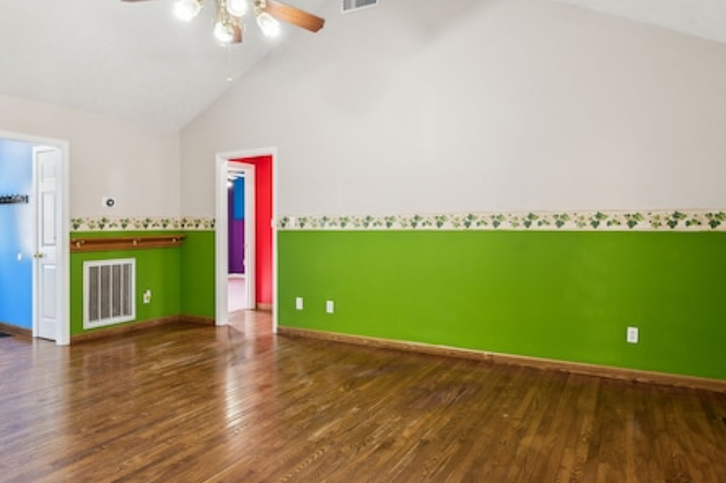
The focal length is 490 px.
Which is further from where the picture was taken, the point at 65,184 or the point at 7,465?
the point at 65,184

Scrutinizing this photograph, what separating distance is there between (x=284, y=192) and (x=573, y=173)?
3.03m

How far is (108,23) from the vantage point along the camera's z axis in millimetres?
4362

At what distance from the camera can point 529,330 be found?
4.15m

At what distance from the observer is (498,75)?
13.7ft

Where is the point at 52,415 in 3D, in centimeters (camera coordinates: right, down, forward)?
(-199, 112, 334)

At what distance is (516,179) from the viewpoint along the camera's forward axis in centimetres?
416

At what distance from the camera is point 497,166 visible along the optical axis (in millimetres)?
4244

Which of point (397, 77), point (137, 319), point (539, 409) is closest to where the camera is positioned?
point (539, 409)

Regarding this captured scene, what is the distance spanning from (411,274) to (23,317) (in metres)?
4.54

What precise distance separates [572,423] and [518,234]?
1.66 m

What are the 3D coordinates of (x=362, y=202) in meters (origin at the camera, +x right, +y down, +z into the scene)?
(0.00, -0.40, 5.00)

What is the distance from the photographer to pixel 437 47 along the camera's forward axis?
177 inches

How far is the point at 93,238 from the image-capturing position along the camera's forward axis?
5585 mm

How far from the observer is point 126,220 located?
587 centimetres

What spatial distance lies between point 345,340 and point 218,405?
6.25 ft

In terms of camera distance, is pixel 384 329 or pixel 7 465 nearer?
pixel 7 465

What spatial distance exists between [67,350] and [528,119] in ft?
16.1

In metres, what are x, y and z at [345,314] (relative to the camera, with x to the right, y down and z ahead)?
(-0.16, 0.76, 5.17)

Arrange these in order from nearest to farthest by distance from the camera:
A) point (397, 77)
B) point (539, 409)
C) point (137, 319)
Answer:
1. point (539, 409)
2. point (397, 77)
3. point (137, 319)

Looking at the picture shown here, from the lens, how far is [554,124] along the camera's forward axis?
3.97 m

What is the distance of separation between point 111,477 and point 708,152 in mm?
4263
